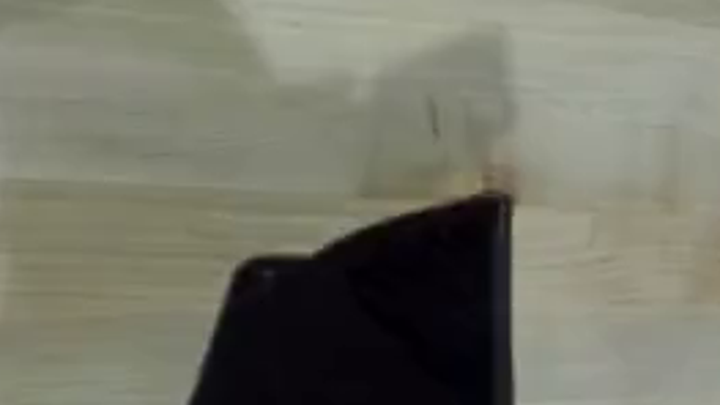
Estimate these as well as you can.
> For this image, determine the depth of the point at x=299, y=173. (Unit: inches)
15.7 inches
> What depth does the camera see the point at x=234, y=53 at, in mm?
381 millimetres
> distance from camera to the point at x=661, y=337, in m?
0.480 metres
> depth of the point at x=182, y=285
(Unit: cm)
39.2 centimetres
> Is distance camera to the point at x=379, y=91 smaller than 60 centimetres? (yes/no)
Yes
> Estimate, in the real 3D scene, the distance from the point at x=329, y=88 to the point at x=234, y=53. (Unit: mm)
40 millimetres
